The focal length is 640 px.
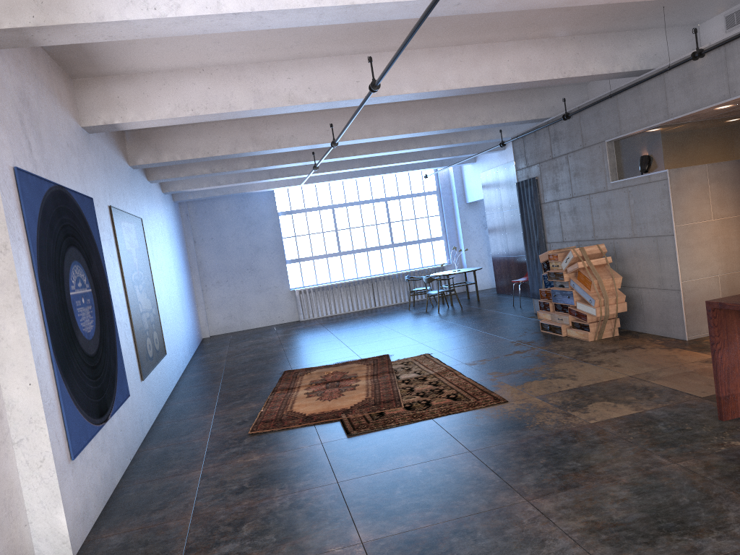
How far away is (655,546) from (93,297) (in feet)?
16.8

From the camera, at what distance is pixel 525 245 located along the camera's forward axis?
476 inches

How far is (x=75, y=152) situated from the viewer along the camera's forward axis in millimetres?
6314

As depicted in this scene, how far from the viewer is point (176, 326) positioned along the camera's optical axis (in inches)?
465

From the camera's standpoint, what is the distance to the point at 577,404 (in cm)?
607

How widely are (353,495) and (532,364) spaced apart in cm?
391

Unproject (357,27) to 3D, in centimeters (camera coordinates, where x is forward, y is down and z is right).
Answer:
(647, -267, -41)

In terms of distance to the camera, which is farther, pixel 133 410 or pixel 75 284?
pixel 133 410

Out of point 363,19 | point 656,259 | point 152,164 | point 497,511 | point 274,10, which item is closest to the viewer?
point 497,511

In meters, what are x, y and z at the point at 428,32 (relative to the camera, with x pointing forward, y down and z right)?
(6.98, -2.82, 0.33)

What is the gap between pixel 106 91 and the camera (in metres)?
6.80

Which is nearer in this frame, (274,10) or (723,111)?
(274,10)

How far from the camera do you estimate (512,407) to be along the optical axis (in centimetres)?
628

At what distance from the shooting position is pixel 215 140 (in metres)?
9.78

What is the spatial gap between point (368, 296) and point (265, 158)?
22.1 ft

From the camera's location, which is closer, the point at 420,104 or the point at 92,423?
the point at 92,423

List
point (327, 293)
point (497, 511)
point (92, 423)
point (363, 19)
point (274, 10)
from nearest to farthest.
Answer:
point (497, 511), point (274, 10), point (363, 19), point (92, 423), point (327, 293)

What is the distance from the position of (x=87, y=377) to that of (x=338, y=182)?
1295cm

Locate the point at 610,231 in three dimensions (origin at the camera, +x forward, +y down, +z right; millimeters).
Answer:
(9296, -870, 3094)

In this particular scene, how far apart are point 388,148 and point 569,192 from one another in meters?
3.72

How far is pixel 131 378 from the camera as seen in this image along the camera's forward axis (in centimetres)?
712

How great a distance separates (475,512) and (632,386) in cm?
295

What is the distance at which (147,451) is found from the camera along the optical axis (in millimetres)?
6715
